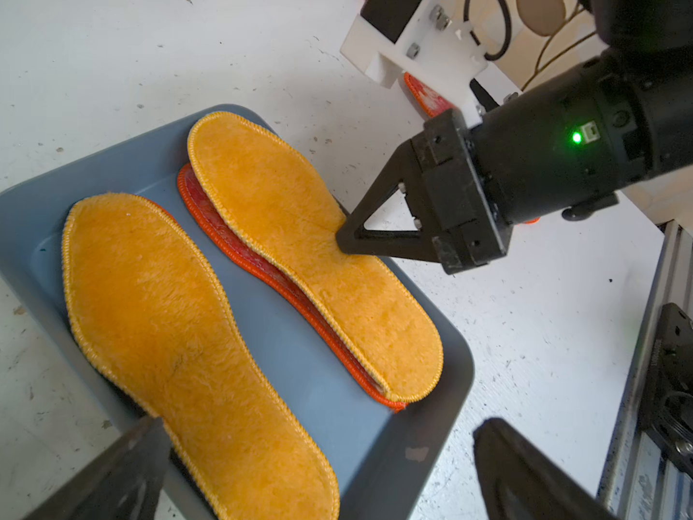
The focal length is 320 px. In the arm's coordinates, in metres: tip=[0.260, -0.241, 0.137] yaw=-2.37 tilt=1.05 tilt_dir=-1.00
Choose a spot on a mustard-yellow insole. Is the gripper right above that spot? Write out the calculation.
Mustard-yellow insole: pixel (265, 187)
Going straight down, the gripper lands at: (260, 446)
Gap right in the picture ≈ -0.016 m
Gap up in the picture ≈ 0.155 m
Picture right, in the arm's axes = (cos(yaw), sin(yaw)) = (cos(-2.37), sin(-2.37)) = (-0.717, -0.697)
Picture up, in the arm's axes = (-sin(yaw), cos(yaw)) = (0.697, -0.717)
Move = gap right · picture right + gap up · picture up = -0.016 · (-0.717, -0.697) + 0.155 · (0.697, -0.717) = (0.120, -0.100) m
Goal = tip + move = (0.260, -0.241) + (0.120, -0.100) = (0.380, -0.341) m
Distance to move = √(0.120² + (-0.100)²) = 0.156 m
Lined up (within 0.02 m)? 0.156 ≥ 0.02, so no
